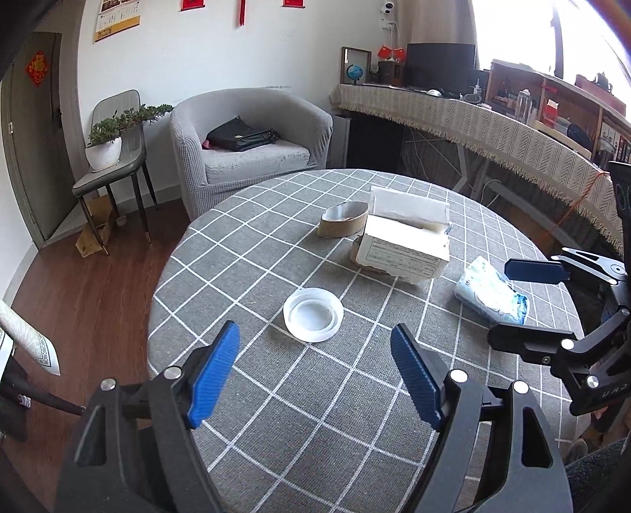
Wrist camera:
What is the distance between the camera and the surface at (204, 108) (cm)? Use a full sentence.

From the viewpoint of this photo, the surface at (204, 108) is 103.0 cm away.

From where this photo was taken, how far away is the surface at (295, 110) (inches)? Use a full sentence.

The estimated depth of the surface at (295, 110) from the camera is 40.1 in.

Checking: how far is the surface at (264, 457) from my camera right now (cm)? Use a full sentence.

The surface at (264, 457) is at a depth of 9.4 cm.

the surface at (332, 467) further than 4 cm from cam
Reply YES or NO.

YES

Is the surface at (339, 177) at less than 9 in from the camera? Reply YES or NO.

NO

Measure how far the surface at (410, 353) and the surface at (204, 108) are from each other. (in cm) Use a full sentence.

The real-world distance between the surface at (410, 353) and the surface at (204, 108) is approximately 142.6 cm.

